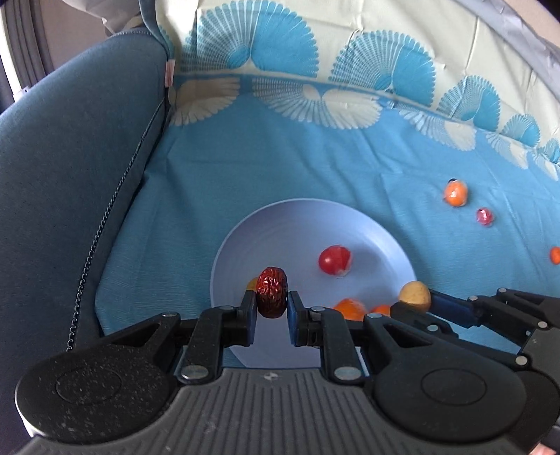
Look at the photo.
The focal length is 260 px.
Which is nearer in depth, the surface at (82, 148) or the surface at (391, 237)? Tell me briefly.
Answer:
The surface at (82, 148) sits closer.
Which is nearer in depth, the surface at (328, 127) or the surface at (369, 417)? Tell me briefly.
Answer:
The surface at (369, 417) sits closer.
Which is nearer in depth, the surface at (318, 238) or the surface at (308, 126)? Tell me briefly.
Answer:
The surface at (318, 238) sits closer.
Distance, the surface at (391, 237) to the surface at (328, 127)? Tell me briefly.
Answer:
Estimated: 24.7 centimeters.
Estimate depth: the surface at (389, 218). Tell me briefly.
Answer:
Roughly 31.3 centimeters from the viewpoint.
